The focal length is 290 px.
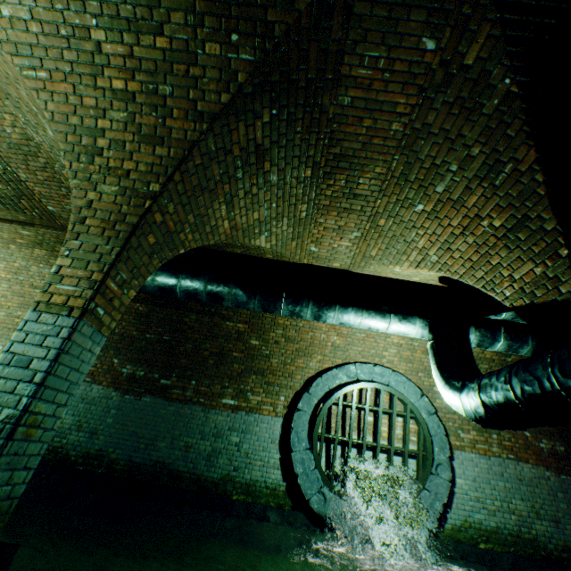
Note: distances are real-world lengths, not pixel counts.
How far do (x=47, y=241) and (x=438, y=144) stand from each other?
7555mm

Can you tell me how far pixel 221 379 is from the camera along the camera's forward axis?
7004mm

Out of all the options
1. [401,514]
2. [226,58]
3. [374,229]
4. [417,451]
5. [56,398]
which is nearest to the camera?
[56,398]

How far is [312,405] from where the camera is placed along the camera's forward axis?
656cm

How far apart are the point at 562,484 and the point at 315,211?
26.4 ft

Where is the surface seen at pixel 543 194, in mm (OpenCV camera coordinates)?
(2493, -883, 2756)

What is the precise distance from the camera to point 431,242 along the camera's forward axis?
4.07 metres

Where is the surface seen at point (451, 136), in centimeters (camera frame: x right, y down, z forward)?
(176, -158, 304)

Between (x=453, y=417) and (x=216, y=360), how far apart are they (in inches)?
231

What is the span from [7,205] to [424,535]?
1020 centimetres

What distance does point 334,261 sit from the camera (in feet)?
17.7

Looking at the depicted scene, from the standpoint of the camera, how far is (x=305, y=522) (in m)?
5.64

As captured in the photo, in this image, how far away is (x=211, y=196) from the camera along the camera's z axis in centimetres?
349

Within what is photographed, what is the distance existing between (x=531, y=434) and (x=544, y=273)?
599 centimetres

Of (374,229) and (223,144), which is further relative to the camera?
(374,229)

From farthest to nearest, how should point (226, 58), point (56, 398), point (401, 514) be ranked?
1. point (401, 514)
2. point (226, 58)
3. point (56, 398)

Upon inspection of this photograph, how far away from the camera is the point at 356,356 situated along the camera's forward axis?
704 cm

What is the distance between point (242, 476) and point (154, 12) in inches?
291

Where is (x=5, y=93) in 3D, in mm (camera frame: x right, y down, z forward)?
(-3467, -2383, 3539)

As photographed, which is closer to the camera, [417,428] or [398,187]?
[398,187]

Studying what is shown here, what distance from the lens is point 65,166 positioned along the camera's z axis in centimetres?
433

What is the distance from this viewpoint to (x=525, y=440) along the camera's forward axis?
6617 millimetres

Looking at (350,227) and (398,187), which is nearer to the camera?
(398,187)
